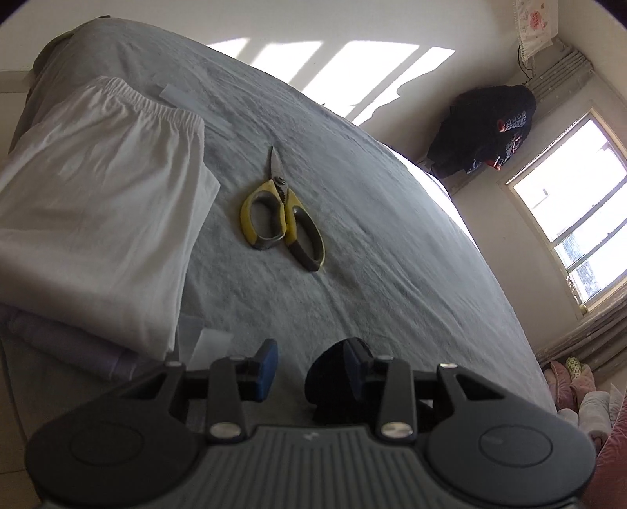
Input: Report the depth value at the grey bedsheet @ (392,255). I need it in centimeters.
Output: Somewhere near 44.5 cm.
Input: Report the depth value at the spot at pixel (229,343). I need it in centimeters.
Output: Somewhere near 17.3 cm.
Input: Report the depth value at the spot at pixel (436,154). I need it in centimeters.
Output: Somewhere near 197.0 cm.
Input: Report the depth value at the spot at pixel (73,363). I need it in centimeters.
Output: Somewhere near 10.0 cm.
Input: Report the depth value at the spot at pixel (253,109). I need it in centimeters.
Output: Somewhere near 40.9 cm.
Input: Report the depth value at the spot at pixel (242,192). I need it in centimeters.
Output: Somewhere near 28.1 cm.
